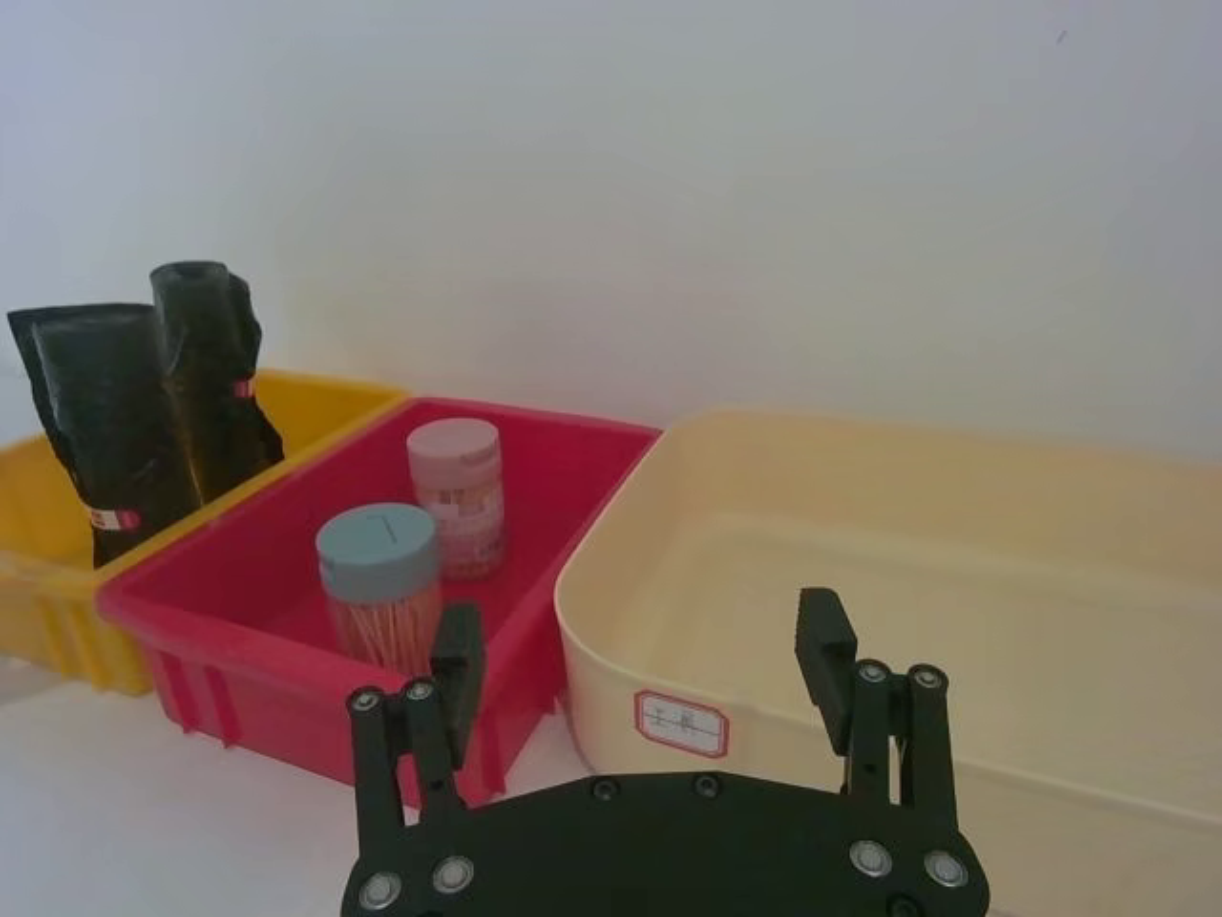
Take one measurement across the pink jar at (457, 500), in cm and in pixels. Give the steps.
Physical span ~ 8.9 cm
Edge pixels: (450, 418), (465, 578)
Span in pixels = sqrt((465 - 450)**2 + (578 - 418)**2) = 161 px
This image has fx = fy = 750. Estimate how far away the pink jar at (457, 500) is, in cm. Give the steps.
Depth = focal length * physical span / span in pixels = 750 * 8.9 / 161 = 41.5 cm
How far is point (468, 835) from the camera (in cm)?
10.7
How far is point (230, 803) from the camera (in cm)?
29.5
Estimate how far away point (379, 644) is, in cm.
31.1
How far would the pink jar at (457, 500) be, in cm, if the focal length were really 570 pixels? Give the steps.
Depth = focal length * physical span / span in pixels = 570 * 8.9 / 161 = 31.5 cm
